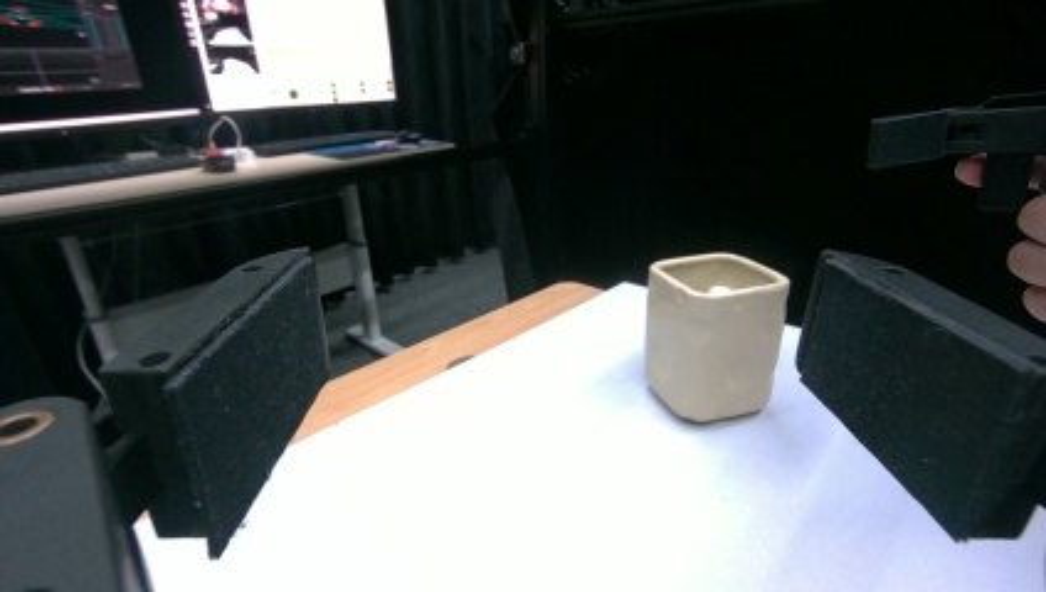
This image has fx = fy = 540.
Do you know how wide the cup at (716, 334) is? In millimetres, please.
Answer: Around 98 millimetres.
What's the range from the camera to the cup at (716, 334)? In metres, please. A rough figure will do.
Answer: Around 0.37 metres.
